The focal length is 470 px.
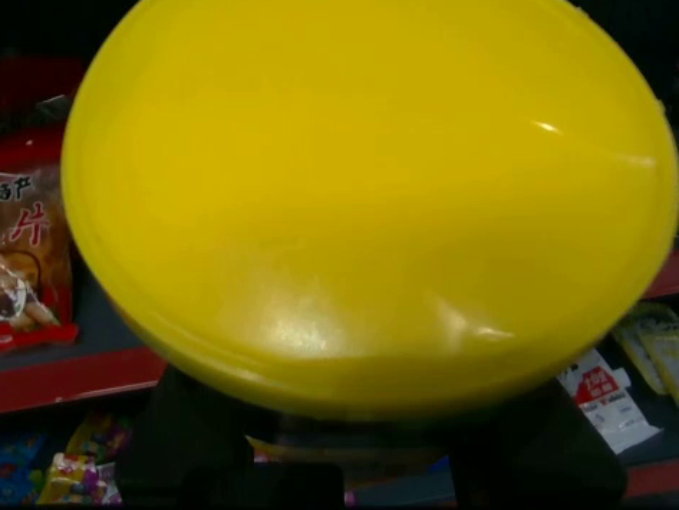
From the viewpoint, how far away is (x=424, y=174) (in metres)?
0.07

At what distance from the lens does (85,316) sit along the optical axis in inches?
18.15

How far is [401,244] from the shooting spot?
0.199 ft

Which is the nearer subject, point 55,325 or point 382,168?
point 382,168

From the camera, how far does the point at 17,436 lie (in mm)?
826

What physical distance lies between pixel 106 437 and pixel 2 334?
18.08 inches

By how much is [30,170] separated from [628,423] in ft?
2.95

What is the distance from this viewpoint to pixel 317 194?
0.06 meters

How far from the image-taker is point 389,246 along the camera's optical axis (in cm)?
6.1

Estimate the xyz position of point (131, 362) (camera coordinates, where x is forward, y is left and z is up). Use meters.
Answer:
(0.420, 0.196, -0.102)

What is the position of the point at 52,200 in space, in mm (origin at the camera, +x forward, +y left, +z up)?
(493, 320, 61)

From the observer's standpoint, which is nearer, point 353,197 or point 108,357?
point 353,197

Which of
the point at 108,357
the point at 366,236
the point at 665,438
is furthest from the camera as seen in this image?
the point at 665,438

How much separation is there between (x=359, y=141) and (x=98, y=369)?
0.44m

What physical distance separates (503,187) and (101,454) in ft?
3.00

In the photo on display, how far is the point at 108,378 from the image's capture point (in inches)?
16.49

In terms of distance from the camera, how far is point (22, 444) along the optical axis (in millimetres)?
815
